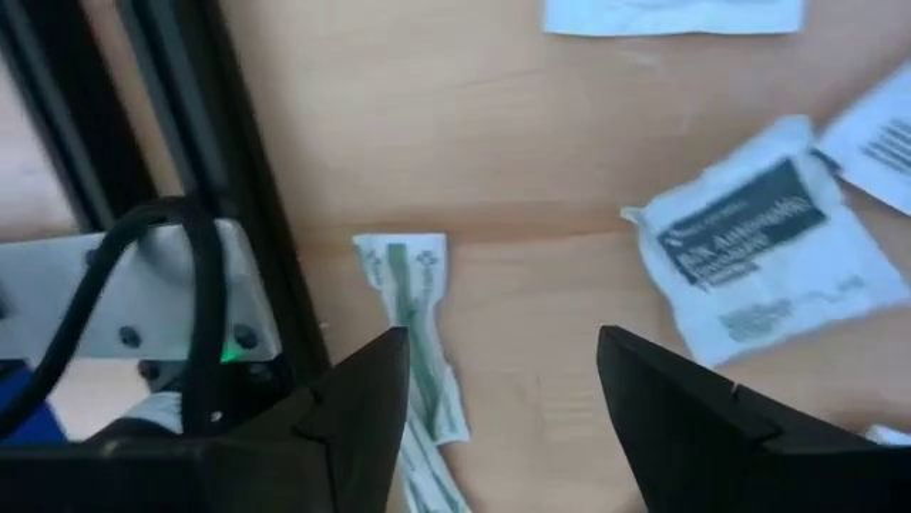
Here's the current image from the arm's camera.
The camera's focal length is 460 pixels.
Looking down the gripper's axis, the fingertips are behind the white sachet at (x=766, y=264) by 0.7 inches.
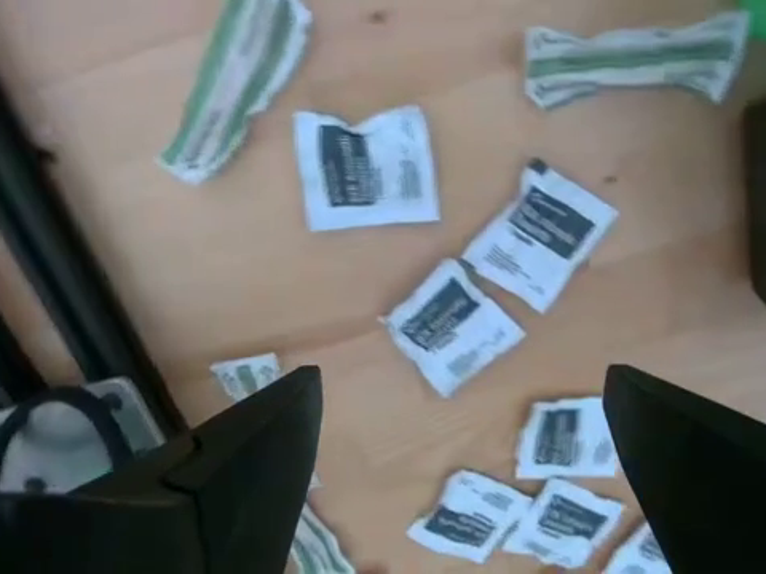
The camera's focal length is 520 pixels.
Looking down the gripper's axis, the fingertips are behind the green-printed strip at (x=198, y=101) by 4.9 inches.
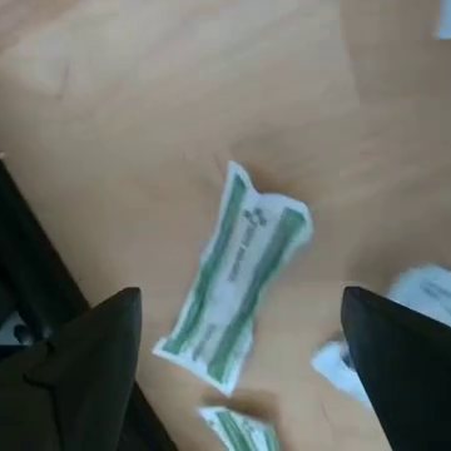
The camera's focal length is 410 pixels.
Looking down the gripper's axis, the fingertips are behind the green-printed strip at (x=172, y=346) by 1.5 inches.
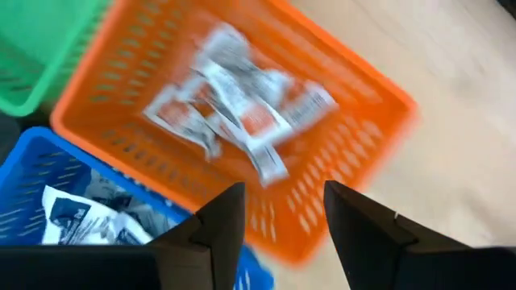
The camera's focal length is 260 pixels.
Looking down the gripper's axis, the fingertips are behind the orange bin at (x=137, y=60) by 2.5 inches.
